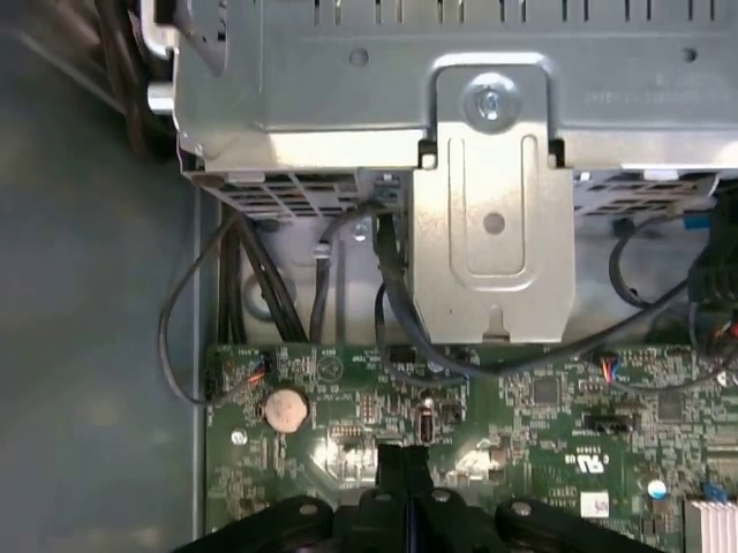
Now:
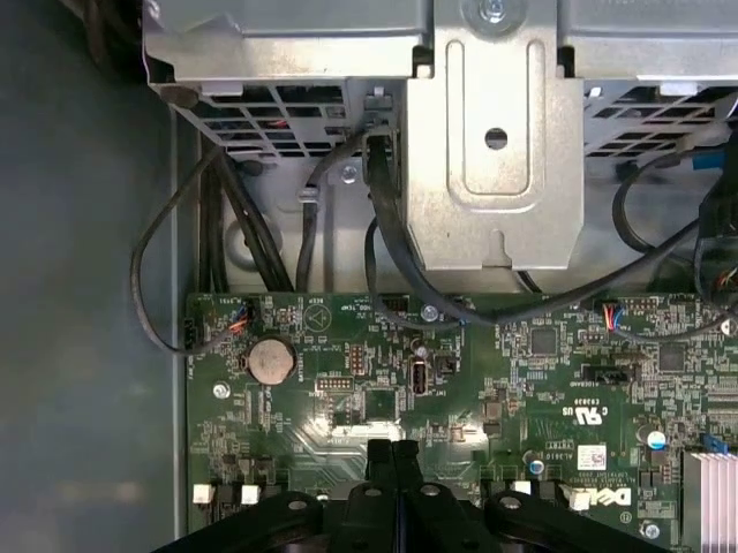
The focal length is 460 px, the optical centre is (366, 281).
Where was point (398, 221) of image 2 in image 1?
[405, 293]
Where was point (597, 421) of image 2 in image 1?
[599, 469]
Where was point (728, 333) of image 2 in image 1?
[724, 384]
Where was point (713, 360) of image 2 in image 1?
[710, 410]
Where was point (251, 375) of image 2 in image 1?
[267, 423]
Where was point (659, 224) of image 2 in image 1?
[655, 276]
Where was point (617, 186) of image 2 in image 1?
[614, 242]
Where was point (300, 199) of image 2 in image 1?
[313, 255]
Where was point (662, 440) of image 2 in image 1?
[663, 489]
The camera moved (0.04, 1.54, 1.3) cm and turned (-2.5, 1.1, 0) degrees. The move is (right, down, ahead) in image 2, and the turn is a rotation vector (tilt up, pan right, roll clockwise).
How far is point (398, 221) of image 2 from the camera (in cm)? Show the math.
Match in image 1: (405, 293)
Lens distortion: small
Corrected for the turn = (405, 293) rotated by (2.5, -1.1, 0) degrees = (396, 273)
Parallax in y = 273 - 221 = 52 px
Pixels from centre = 273 - 281 = -8 px
Depth = (focal length · move down - pixels from centre · move ahead) / parallax = (460 · 1.54 - (-8) · 1.3) / 52 = (708.4 - (-10.4)) / 52 = 718.8 / 52 = 13.8 cm
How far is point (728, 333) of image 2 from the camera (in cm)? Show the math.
Match in image 1: (724, 384)
Lens distortion: small
Corrected for the turn = (724, 384) rotated by (2.5, -1.1, 0) degrees = (707, 362)
Parallax in y = 362 - 333 = 29 px
Pixels from centre = 362 - 281 = 81 px
Depth = (focal length · move down - pixels from centre · move ahead) / parallax = (460 · 1.54 - 81 · 1.3) / 29 = (708.4 - 105.3) / 29 = 603.1 / 29 = 20.8 cm
